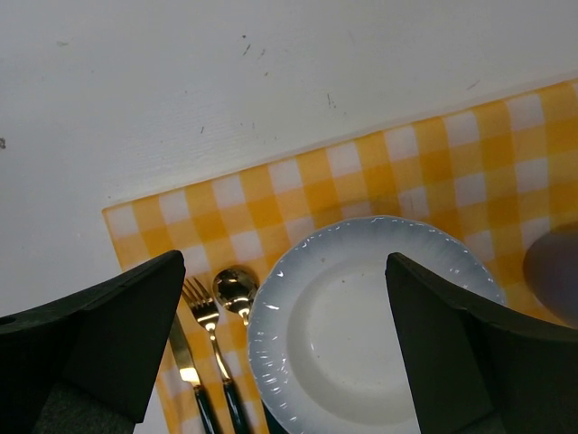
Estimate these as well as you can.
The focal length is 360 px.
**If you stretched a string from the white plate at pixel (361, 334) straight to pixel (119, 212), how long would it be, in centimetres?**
24.1 cm or so.

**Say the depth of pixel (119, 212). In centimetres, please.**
Close to 31.5 cm.

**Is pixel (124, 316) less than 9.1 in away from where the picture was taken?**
yes

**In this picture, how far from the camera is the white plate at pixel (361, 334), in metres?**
The white plate at pixel (361, 334) sits about 0.312 m away.

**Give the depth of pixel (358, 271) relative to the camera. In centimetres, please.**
Approximately 30.4 cm.

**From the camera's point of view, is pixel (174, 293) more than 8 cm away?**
yes

